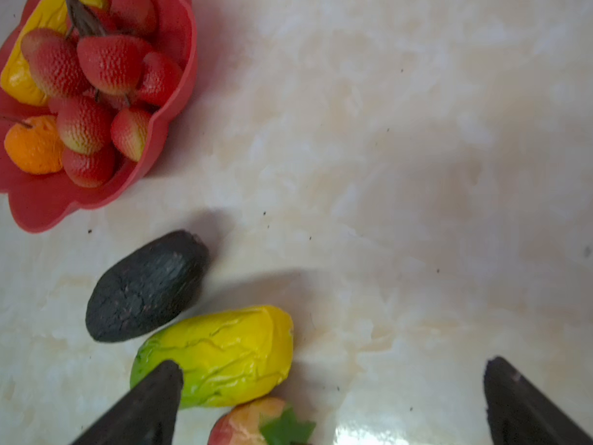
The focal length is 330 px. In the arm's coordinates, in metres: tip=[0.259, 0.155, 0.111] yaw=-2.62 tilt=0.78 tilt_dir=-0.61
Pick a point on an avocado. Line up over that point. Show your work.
Avocado: pixel (148, 288)
Spot straight below the gripper: (395, 323)
Error right in the image ≈ -0.146 m
Error up in the image ≈ 0.018 m
Image right, in the arm's axes = (cos(yaw), sin(yaw)) = (cos(-2.62), sin(-2.62)) = (-0.867, -0.498)
Image up, in the arm's axes = (-sin(yaw), cos(yaw)) = (0.498, -0.867)
Move = error right · image right + error up · image up = -0.146 · (-0.867, -0.498) + 0.018 · (0.498, -0.867) = (0.136, 0.057) m
New position = tip + move = (0.259, 0.155) + (0.136, 0.057) = (0.395, 0.212) m
Distance to move = √(0.136² + 0.057²) = 0.147 m
Lined up before the move (within 0.02 m)? 0.147 ≥ 0.02, so no
